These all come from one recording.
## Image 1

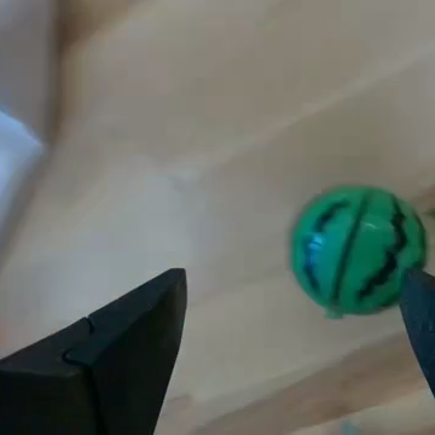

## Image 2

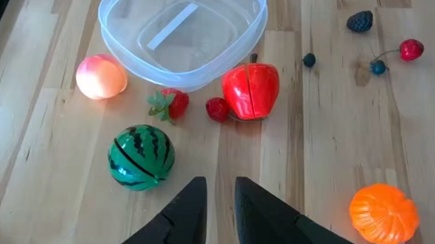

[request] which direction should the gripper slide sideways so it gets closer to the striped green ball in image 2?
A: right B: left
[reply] B
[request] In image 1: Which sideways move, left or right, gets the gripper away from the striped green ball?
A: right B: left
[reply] B
